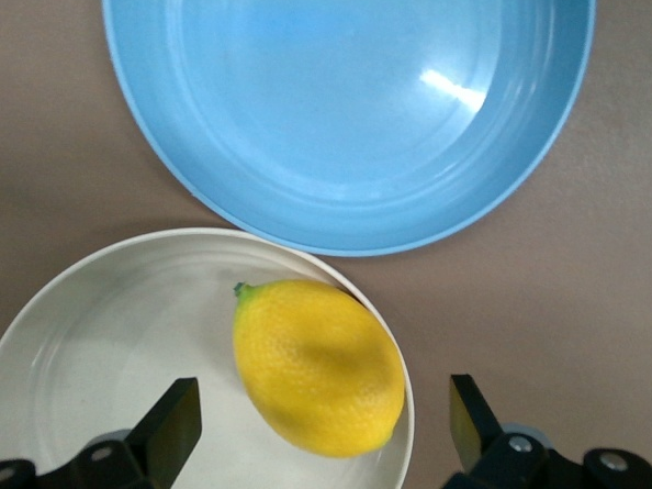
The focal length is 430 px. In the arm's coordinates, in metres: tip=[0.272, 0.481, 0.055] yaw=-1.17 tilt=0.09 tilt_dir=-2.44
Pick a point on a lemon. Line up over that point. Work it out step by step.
Lemon: pixel (318, 365)
Where the gripper would land: (326, 380)
Offset right in the picture ~ -0.003 m
Offset up in the picture ~ 0.004 m
Picture right, in the arm's axes = (cos(yaw), sin(yaw)) = (cos(-1.17), sin(-1.17)) = (0.390, -0.921)
Picture up, in the arm's axes = (-sin(yaw), cos(yaw)) = (0.921, 0.390)
Move = offset right * picture right + offset up * picture up = -0.003 * (0.390, -0.921) + 0.004 * (0.921, 0.390) = (0.003, 0.004) m
New position = tip + move = (0.272, 0.481) + (0.003, 0.004) = (0.275, 0.485) m
Distance to move = sqrt(0.003**2 + 0.004**2) = 0.005 m
Lined up already (within 0.02 m)? 0.005 < 0.02, so yes
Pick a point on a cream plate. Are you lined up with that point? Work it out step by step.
Cream plate: pixel (88, 336)
Where the gripper would land: (326, 380)
Offset right in the picture ~ -0.116 m
Offset up in the picture ~ 0.001 m
Picture right, in the arm's axes = (cos(yaw), sin(yaw)) = (cos(-1.17), sin(-1.17)) = (0.390, -0.921)
Picture up, in the arm's axes = (-sin(yaw), cos(yaw)) = (0.921, 0.390)
Move = offset right * picture right + offset up * picture up = -0.116 * (0.390, -0.921) + 0.001 * (0.921, 0.390) = (-0.044, 0.107) m
New position = tip + move = (0.272, 0.481) + (-0.044, 0.107) = (0.228, 0.588) m
Distance to move = sqrt((-0.044)**2 + 0.107**2) = 0.116 m
Lined up (within 0.02 m)? 0.116 >= 0.02, so no
